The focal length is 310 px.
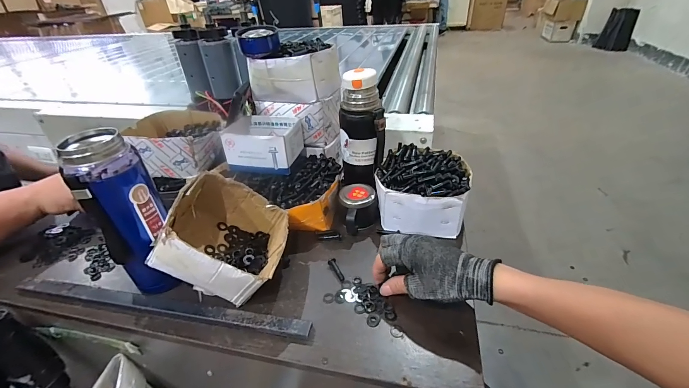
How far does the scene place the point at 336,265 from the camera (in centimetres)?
45.8

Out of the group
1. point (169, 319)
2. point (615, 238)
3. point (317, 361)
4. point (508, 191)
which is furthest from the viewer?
point (508, 191)

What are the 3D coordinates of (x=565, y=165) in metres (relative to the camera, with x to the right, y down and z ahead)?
(1.231, -0.160, 1.721)

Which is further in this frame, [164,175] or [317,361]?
[164,175]

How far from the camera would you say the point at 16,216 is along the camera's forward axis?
1.777ft

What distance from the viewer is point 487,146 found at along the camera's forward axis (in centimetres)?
220.0

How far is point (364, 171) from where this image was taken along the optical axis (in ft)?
1.881

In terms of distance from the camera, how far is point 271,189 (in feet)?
1.660

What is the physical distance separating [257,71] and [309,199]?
239 millimetres

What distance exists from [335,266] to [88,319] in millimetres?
351

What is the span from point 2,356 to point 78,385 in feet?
0.481

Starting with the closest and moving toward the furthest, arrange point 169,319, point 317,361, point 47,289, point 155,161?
point 317,361, point 169,319, point 47,289, point 155,161

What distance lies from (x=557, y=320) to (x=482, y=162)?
1975mm

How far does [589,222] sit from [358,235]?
1.467m

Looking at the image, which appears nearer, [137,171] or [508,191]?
[137,171]

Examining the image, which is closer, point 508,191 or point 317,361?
point 317,361

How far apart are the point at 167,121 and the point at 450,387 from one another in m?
0.703

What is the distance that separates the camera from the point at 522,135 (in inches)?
79.11

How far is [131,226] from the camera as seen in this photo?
1.273 feet

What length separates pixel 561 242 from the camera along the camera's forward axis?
1296 mm

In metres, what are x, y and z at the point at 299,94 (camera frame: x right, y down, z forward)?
(-0.080, -0.174, 0.542)

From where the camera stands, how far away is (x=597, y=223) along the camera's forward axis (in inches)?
56.52

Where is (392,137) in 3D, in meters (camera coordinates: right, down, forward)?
(0.107, -0.126, 0.691)
